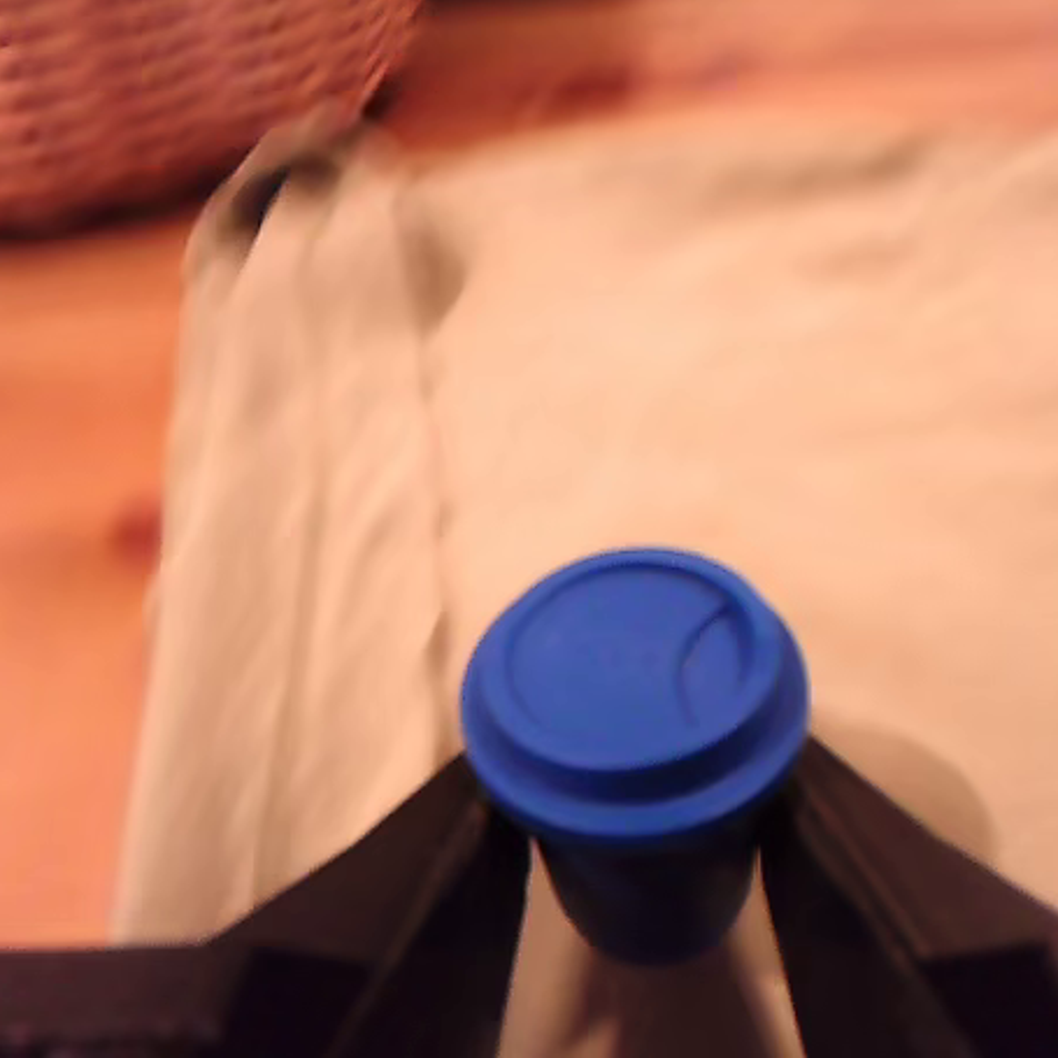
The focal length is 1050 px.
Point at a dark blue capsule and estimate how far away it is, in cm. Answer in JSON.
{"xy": [635, 721], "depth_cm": 9.7}
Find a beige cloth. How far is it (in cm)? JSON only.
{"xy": [868, 405], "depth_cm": 21.9}
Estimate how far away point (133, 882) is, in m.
0.131
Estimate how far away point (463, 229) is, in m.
0.270
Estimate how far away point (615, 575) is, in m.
0.113
